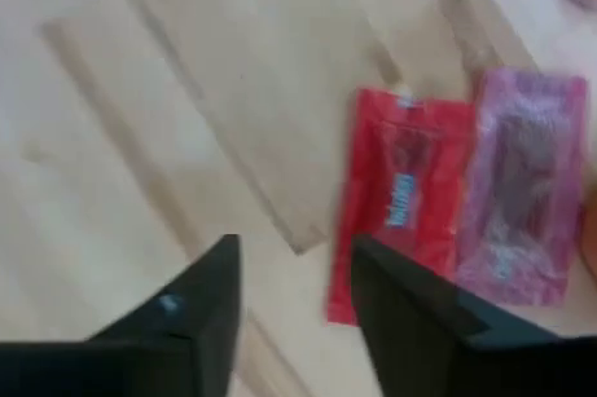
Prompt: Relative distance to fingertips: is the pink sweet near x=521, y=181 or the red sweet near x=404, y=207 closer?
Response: red sweet

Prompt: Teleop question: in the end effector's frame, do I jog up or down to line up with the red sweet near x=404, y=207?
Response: down

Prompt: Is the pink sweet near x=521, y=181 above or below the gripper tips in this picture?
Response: above

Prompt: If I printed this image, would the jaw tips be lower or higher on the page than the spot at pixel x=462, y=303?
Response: higher

